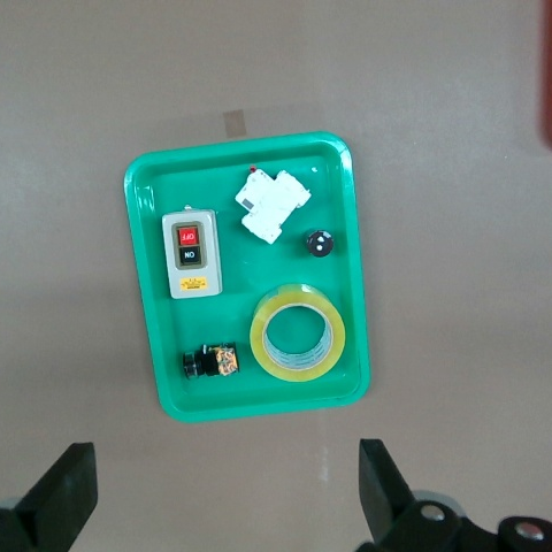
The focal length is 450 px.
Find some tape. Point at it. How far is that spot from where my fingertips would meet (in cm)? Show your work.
Where the fingertips would meet: at (229, 449), depth ≈ 16.4 cm
Tape: at (291, 367), depth ≈ 53.5 cm
Forward = object depth - fingertip depth = 53.5 - 16.4 = 37.1 cm
Right of the fingertips ≈ 5.1 cm
Down from the fingertips ≈ 4.1 cm
Straight-line distance = √(forward² + right² + down²) = √(37.1² + 5.1² + 4.1²) = 37.7 cm
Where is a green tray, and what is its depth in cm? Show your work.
Location: (201, 177)
Edges: (234, 141), (266, 413)
Span in pixels = √((266 - 234)² + (413 - 141)²) = 274 px
Actual span ≈ 33.3 cm
Distance = focal length × actual span / span in pixels = 450 × 33.3 / 274 = 54.7 cm
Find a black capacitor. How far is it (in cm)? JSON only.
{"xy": [319, 242], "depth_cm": 50.0}
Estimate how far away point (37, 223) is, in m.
0.55
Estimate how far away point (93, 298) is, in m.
0.56
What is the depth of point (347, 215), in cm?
51.8
